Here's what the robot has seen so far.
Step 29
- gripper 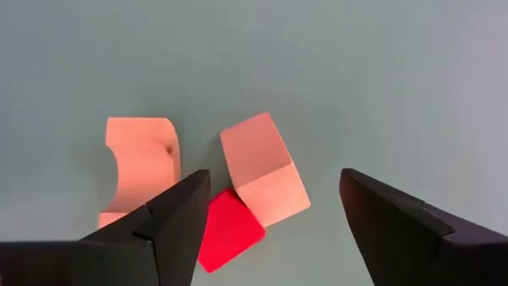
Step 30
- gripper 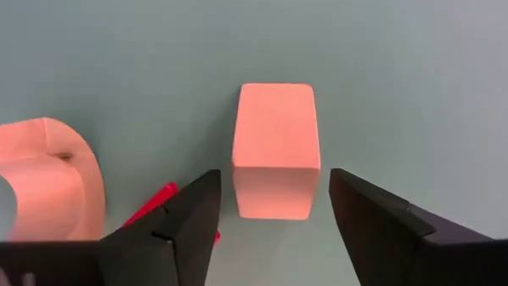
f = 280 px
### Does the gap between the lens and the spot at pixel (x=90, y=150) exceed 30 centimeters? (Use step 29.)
No.

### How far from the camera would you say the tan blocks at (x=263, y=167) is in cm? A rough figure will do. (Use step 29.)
Approximately 13 centimeters.

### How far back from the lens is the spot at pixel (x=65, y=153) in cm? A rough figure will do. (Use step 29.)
Approximately 16 centimeters.

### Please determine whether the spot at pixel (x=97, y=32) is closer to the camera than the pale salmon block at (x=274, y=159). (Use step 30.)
No.

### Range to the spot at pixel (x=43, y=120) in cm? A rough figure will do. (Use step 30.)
Approximately 10 centimeters.

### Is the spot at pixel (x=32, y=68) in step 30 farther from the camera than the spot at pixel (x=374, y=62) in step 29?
No.

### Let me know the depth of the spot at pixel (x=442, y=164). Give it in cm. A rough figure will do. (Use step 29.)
Approximately 15 centimeters.

